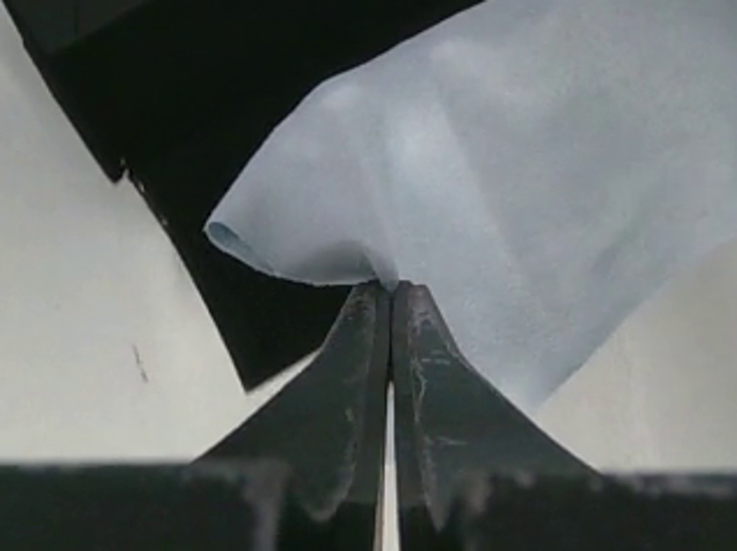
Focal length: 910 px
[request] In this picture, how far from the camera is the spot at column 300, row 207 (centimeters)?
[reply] 14 cm
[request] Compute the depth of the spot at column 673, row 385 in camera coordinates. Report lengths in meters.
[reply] 0.27 m
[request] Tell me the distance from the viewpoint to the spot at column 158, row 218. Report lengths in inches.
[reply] 9 in
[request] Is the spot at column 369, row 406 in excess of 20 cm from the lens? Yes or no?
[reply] no
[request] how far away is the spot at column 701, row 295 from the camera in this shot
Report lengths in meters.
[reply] 0.27 m
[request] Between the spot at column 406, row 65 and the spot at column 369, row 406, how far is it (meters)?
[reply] 0.07 m
